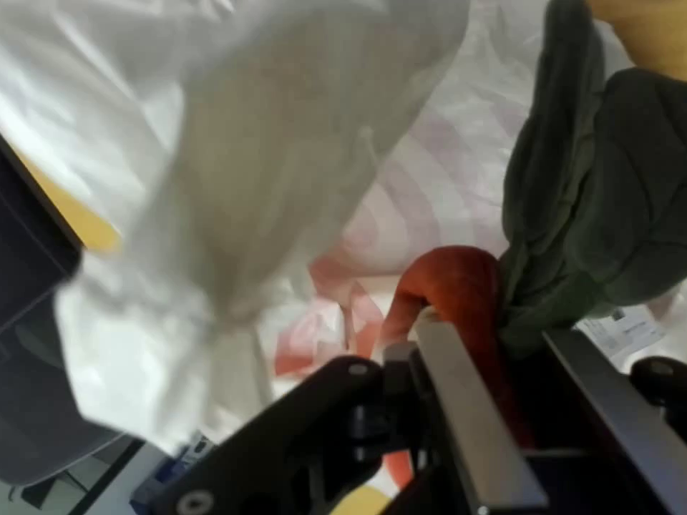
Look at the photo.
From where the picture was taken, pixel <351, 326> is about 34.6 cm away.
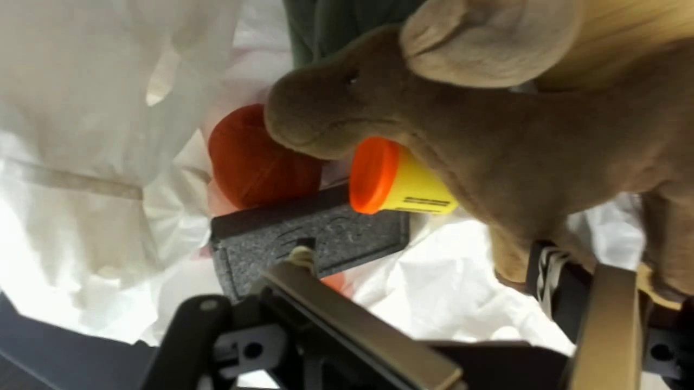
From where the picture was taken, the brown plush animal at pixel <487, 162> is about 15.5 cm away.
